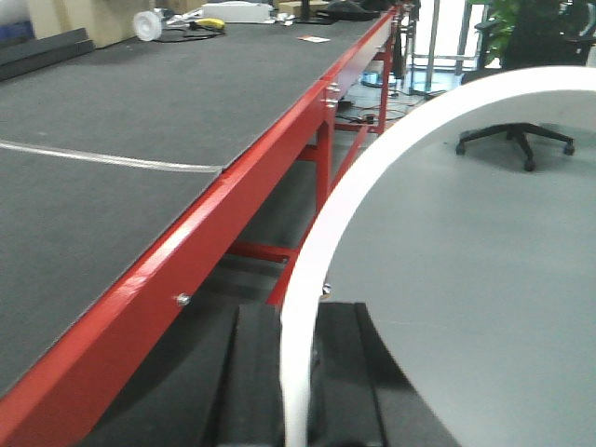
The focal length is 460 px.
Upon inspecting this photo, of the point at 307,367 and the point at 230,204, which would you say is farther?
the point at 230,204

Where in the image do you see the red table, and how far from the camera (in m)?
(187, 252), 0.625 m

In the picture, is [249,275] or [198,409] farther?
[249,275]

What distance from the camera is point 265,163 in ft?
2.886

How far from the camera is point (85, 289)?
1.748 feet

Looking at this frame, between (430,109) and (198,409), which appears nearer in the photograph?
(198,409)

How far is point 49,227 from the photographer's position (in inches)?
26.11

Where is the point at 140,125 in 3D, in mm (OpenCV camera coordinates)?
(-313, -165, 980)

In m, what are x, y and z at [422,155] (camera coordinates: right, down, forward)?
(0.037, -0.013, 0.125)

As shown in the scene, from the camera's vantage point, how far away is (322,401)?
0.255ft

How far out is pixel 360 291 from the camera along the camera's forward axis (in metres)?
0.176

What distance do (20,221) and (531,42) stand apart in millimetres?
5445

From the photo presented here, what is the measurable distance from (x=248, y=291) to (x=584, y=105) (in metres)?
2.913

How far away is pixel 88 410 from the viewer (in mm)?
463

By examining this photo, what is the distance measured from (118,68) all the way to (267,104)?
651 mm

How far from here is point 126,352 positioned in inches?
20.20

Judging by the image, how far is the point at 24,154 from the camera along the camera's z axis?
877mm

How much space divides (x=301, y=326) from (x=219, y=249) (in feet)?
2.060
